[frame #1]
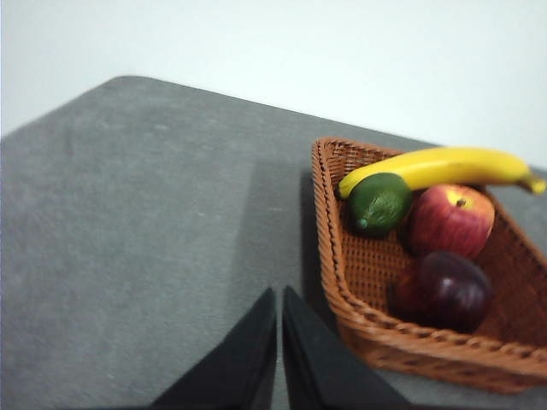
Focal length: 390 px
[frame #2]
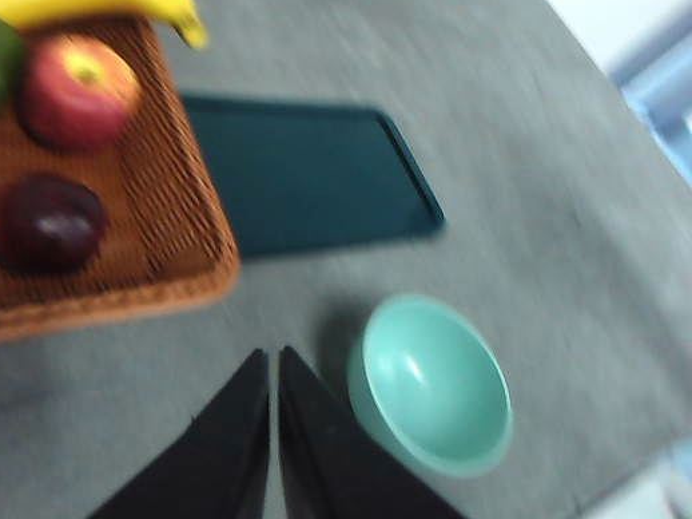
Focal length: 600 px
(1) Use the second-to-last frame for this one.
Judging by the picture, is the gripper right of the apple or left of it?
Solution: left
